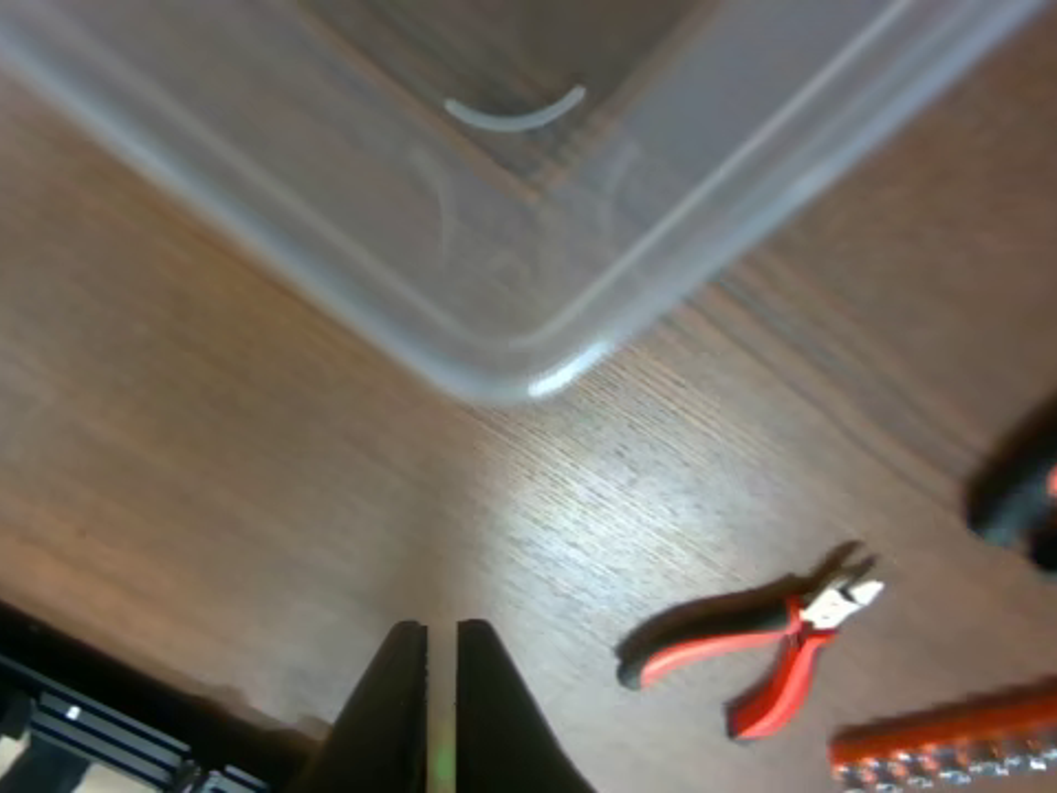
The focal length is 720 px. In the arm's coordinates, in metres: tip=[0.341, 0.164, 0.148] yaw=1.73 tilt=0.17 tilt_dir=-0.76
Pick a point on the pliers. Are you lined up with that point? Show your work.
Pliers: pixel (798, 620)
Where the gripper would land: (499, 259)
Error right in the image ≈ 0.122 m
Error up in the image ≈ -0.134 m
Image right, in the arm's axes = (cos(yaw), sin(yaw)) = (cos(1.73), sin(1.73)) = (-0.159, 0.987)
Image up, in the arm's axes = (-sin(yaw), cos(yaw)) = (-0.987, -0.159)
Move = error right * image right + error up * image up = 0.122 * (-0.159, 0.987) + (-0.134) * (-0.987, -0.159) = (0.113, 0.142) m
New position = tip + move = (0.341, 0.164) + (0.113, 0.142) = (0.454, 0.306) m
Distance to move = sqrt(0.113^2 + 0.142^2) = 0.181 m
Lined up (within 0.02 m)? 0.181 >= 0.02, so no
